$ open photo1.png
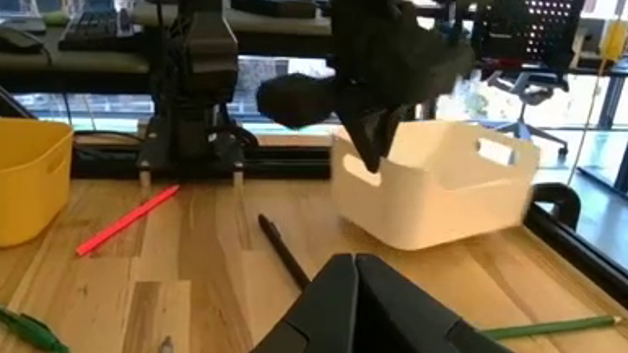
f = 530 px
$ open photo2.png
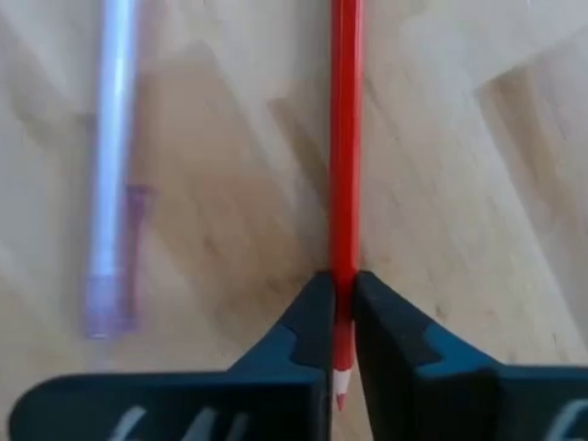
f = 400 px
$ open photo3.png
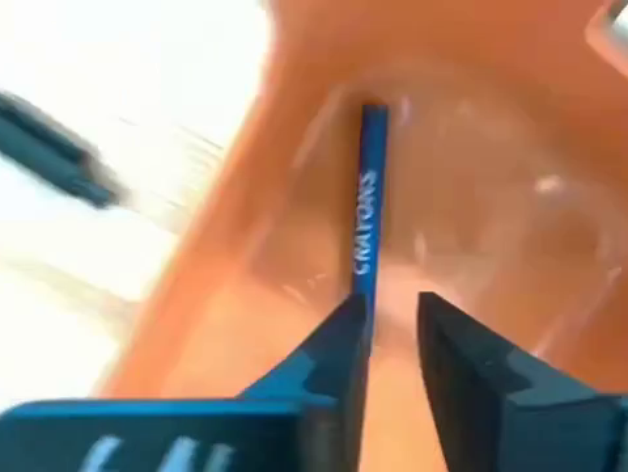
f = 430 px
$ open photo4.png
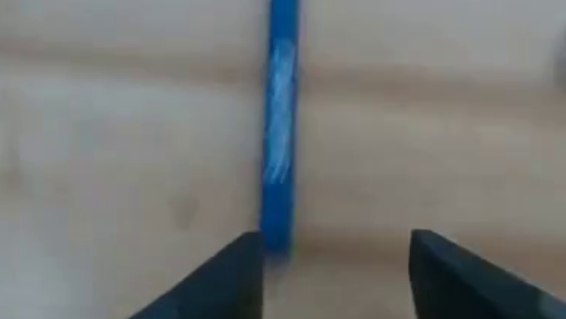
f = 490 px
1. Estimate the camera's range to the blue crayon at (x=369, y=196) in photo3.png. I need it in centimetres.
13cm.
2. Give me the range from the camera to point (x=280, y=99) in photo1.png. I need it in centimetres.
43cm.
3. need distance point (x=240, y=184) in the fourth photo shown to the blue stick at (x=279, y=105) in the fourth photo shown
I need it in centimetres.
2cm.
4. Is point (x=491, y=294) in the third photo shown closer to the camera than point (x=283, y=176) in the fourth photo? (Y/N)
N.
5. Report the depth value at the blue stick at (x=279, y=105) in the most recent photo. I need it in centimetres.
13cm.
